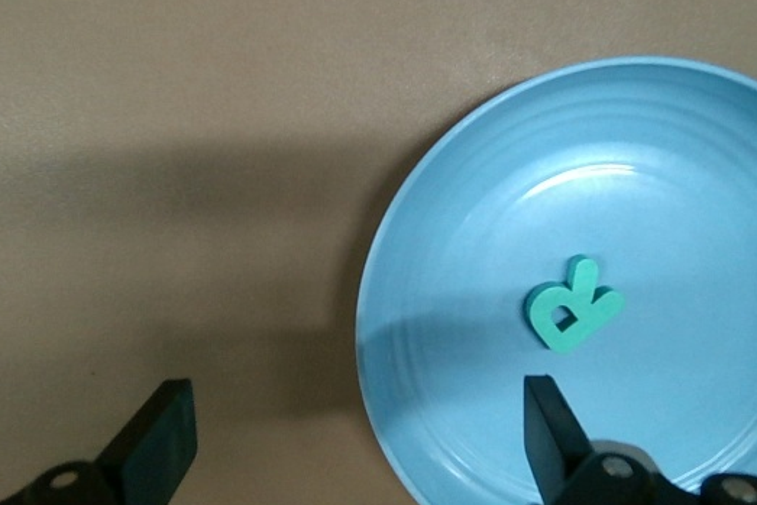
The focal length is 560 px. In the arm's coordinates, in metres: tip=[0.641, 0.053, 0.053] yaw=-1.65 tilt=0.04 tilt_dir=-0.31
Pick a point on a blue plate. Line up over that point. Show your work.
Blue plate: at (707, 193)
Where the gripper would land: (364, 344)
Gap right in the image ≈ 0.131 m
Gap up in the image ≈ 0.050 m
Image right, in the arm's axes = (cos(yaw), sin(yaw)) = (cos(-1.65), sin(-1.65)) = (-0.079, -0.997)
Image up, in the arm's axes = (-sin(yaw), cos(yaw)) = (0.997, -0.079)
Move = gap right × image right + gap up × image up = 0.131 × (-0.079, -0.997) + 0.050 × (0.997, -0.079) = (0.040, -0.135) m
New position = tip + move = (0.641, 0.053) + (0.040, -0.135) = (0.681, -0.082) m
Distance to move = √(0.040² + (-0.135)²) = 0.141 m
Lined up already (within 0.02 m)? 0.141 ≥ 0.02, so no
